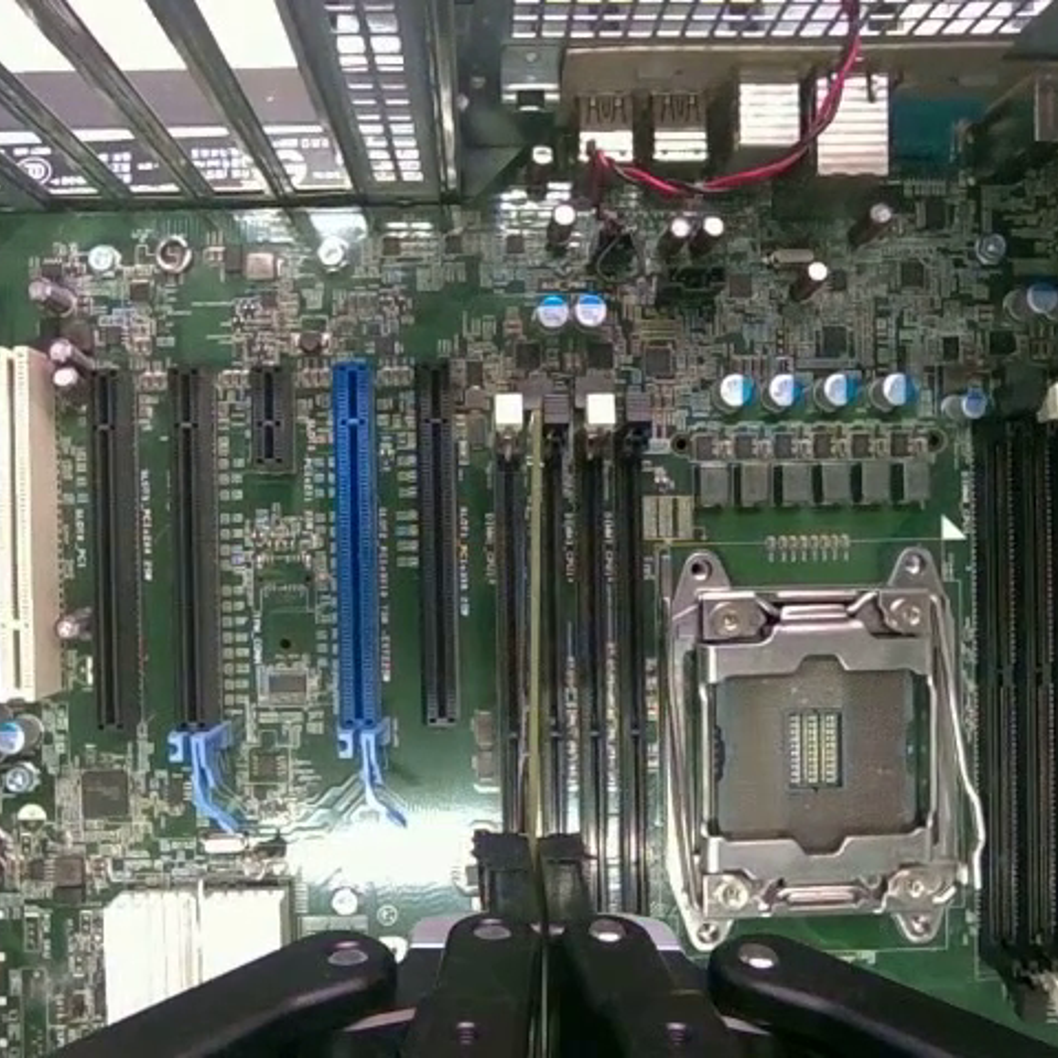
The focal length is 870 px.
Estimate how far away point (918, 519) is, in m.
0.227
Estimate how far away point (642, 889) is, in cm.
22.4
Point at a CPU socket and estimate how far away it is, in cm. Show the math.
Position in the image: (816, 781)
Edge pixels: (816, 590), (826, 912)
Size in the image = √((826 - 816)² + (912 - 590)²) = 322 px
Physical size ≈ 8.3 cm
Distance = focal length × physical size / size in the image = 870 × 8.3 / 322 = 22.4 cm
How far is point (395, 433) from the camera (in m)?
0.224
